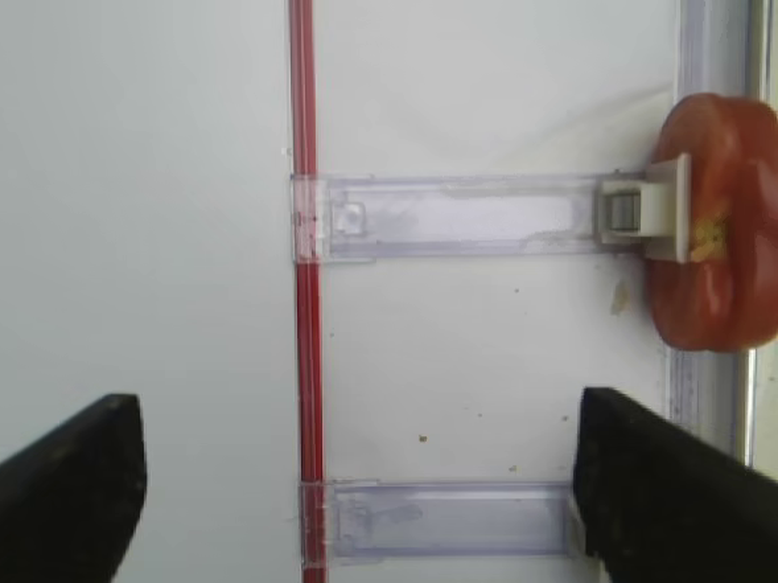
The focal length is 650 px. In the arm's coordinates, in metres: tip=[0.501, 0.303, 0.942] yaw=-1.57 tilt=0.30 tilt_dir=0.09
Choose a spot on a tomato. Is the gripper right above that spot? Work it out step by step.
Tomato: pixel (716, 226)
Spot straight below the gripper: (366, 317)
Gap right in the picture ~ 0.123 m
Gap up in the picture ~ 0.039 m
Picture right, in the arm's axes = (cos(yaw), sin(yaw)) = (cos(-1.57), sin(-1.57)) = (0.001, -1.000)
Picture up, in the arm's axes = (-sin(yaw), cos(yaw)) = (1.000, 0.001)
Move = gap right * picture right + gap up * picture up = 0.123 * (0.001, -1.000) + 0.039 * (1.000, 0.001) = (0.039, -0.123) m
New position = tip + move = (0.501, 0.303) + (0.039, -0.123) = (0.540, 0.180) m
Length of the move = sqrt(0.039**2 + (-0.123)**2) = 0.129 m
Lined up (within 0.02 m)? 0.129 >= 0.02, so no
